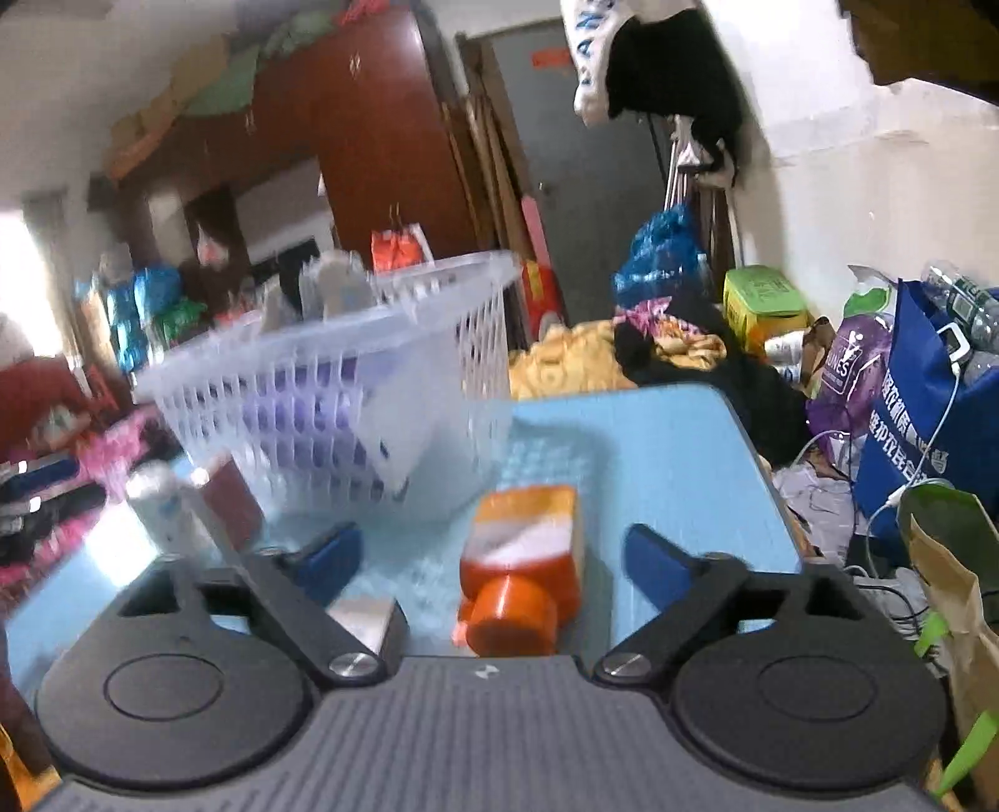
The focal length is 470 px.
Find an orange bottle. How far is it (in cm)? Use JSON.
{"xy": [522, 559], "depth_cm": 16.8}
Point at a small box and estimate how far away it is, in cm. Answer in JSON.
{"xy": [765, 305], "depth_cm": 93.9}
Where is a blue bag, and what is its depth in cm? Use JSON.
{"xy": [664, 263], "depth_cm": 141.9}
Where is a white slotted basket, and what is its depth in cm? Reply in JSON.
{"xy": [383, 407], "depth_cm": 23.4}
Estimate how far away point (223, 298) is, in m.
2.81
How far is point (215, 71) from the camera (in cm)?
199.1
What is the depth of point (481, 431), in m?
0.28
